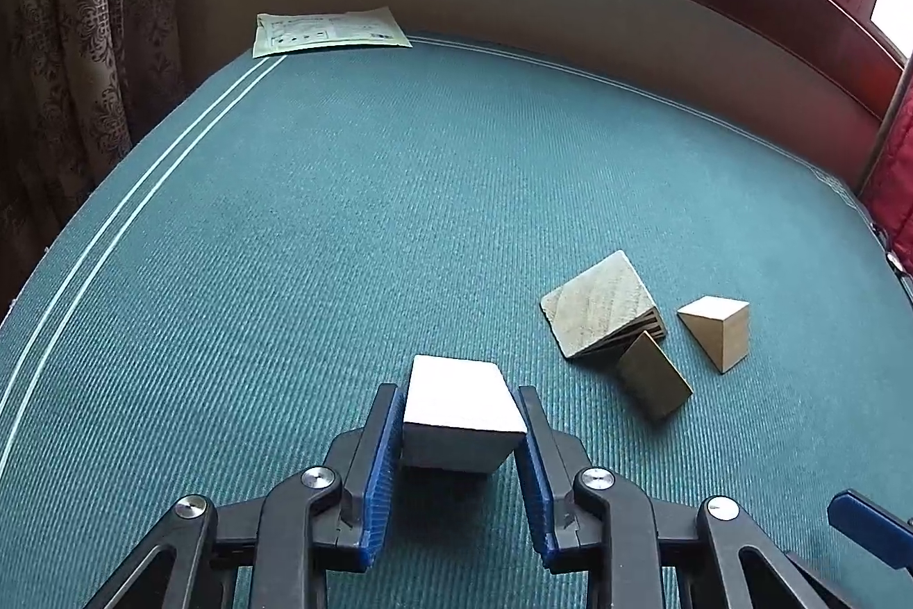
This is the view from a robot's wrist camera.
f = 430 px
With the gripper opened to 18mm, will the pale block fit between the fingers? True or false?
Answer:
false
